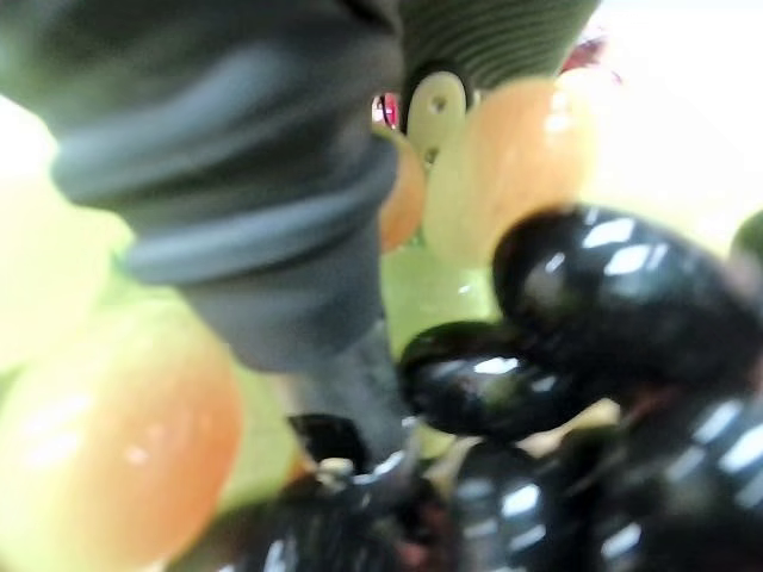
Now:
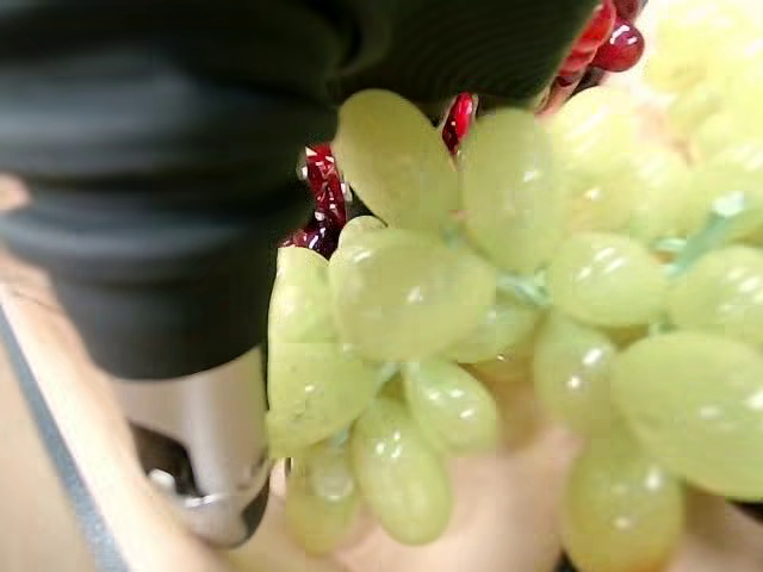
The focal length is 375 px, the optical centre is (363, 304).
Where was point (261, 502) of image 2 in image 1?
on the gripper
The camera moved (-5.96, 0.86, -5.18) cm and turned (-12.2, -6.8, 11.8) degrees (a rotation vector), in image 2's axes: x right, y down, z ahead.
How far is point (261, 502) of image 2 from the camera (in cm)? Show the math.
Same point in image 1: it moves with the camera, so can't triangulate
Estimated depth ≈ 8.0 cm
